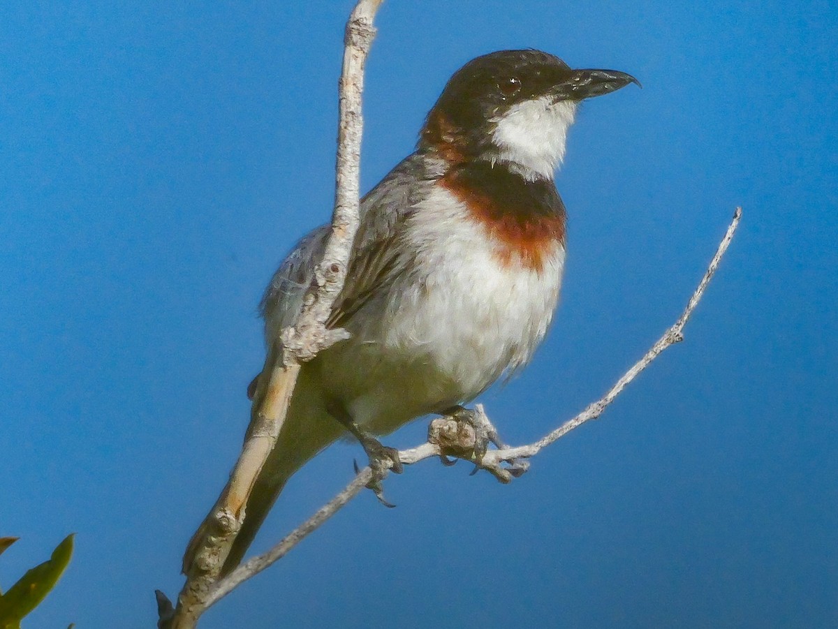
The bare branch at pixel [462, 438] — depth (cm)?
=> roughly 30.4 cm
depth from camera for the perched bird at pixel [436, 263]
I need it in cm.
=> roughly 31.8 cm
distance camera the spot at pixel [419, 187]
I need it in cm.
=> roughly 33.3 cm
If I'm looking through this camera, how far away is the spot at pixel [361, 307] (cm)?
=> roughly 32.6 cm
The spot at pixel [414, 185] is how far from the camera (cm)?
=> roughly 33.5 cm
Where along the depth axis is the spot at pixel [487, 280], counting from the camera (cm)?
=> roughly 31.9 cm
